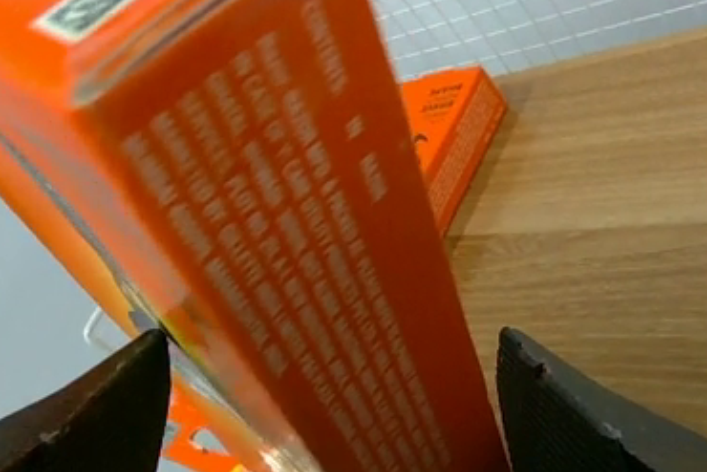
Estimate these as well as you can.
**Question:** What is the distance that the fingertips are from the pack at (x=342, y=281)? Answer in centimeters.
**Answer:** Close to 6.5 centimetres.

